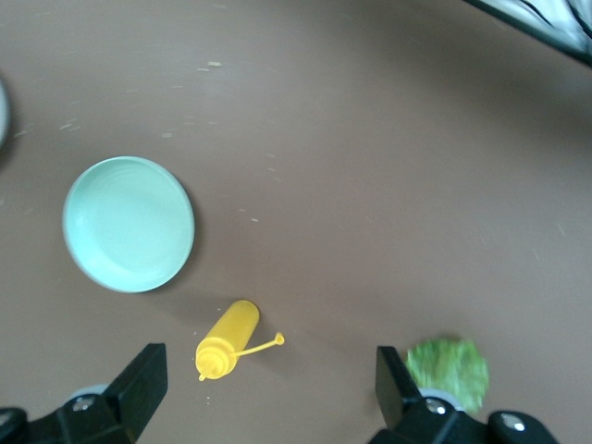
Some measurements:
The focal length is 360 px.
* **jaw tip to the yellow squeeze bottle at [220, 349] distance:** 25.6 cm
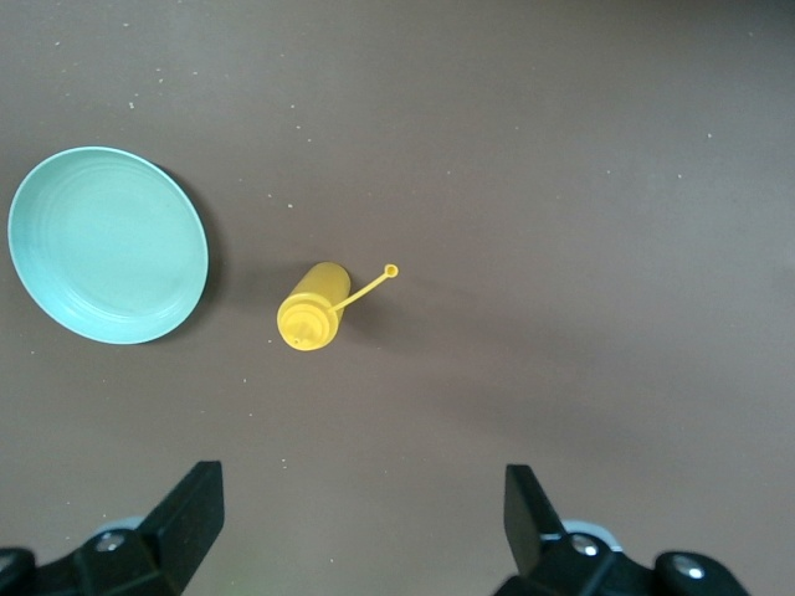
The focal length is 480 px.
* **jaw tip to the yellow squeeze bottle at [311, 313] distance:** 21.5 cm
